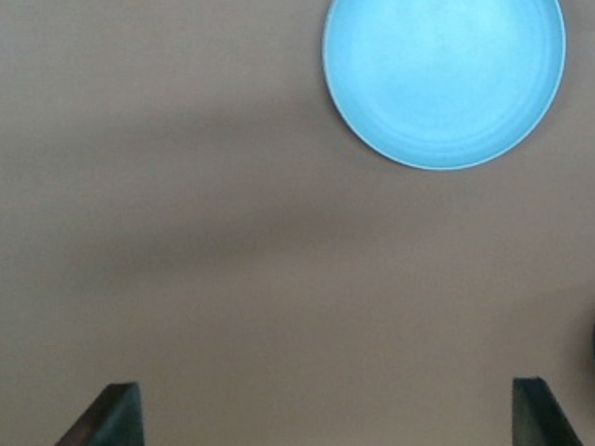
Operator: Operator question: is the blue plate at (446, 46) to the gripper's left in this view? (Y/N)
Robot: N
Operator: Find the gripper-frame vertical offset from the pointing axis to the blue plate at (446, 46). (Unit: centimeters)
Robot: up: 11.1 centimeters
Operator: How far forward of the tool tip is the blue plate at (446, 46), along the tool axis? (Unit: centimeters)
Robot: 38.8 centimeters
